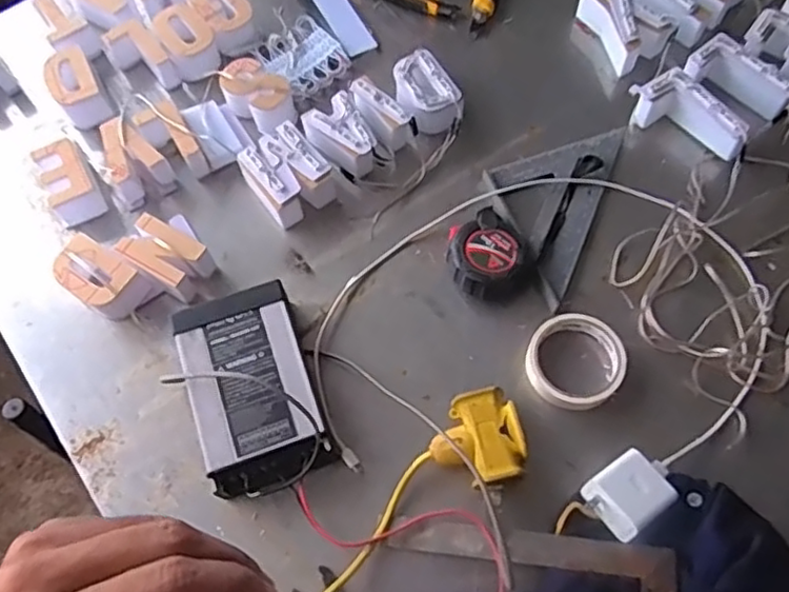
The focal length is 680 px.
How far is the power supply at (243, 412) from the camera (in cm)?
64.0
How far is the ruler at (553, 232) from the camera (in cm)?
73.9
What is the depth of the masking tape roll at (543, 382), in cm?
65.1
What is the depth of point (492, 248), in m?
0.679
